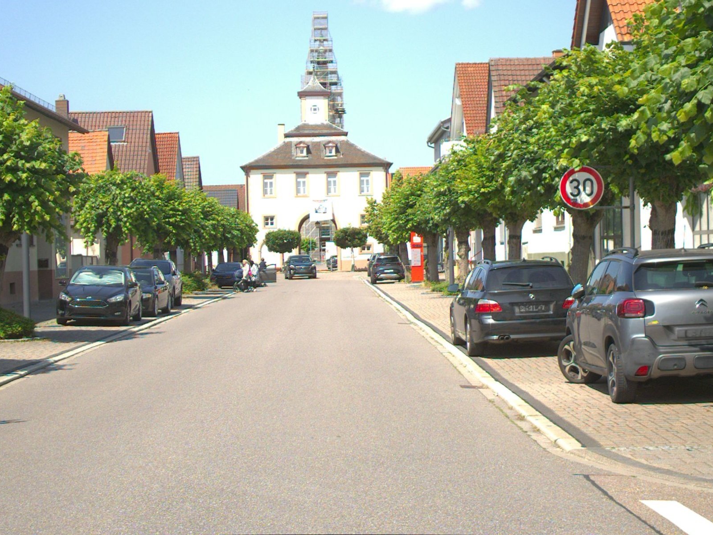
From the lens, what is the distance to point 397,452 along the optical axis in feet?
40.7

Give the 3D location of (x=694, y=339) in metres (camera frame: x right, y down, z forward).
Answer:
(3.47, 0.73, 15.73)

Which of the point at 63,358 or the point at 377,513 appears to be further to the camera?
the point at 63,358

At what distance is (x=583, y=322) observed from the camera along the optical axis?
62.2 ft

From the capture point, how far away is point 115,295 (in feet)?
123

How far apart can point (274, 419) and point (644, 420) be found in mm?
3624

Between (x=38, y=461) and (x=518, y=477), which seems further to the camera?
(x=38, y=461)

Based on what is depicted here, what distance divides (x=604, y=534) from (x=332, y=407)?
315 inches

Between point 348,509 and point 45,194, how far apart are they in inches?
836

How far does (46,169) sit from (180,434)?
16877 millimetres

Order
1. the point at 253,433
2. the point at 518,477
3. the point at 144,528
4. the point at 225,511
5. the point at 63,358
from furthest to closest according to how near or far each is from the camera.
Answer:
the point at 63,358
the point at 253,433
the point at 518,477
the point at 225,511
the point at 144,528

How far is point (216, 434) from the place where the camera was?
1373 centimetres

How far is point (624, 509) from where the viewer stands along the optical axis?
960cm

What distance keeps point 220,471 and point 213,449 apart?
4.66 feet

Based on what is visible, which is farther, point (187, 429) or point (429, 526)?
point (187, 429)

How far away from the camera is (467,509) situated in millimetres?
9373

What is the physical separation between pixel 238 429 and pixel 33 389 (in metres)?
6.95

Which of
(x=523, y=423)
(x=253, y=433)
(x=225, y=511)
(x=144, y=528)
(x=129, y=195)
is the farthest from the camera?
(x=129, y=195)

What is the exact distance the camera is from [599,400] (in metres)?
17.1

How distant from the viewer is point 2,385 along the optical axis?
20.6 metres

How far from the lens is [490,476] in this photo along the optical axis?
11143mm

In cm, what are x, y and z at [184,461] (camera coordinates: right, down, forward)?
(-132, 148, 1173)

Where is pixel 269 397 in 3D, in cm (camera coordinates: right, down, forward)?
(-99, 148, 1750)
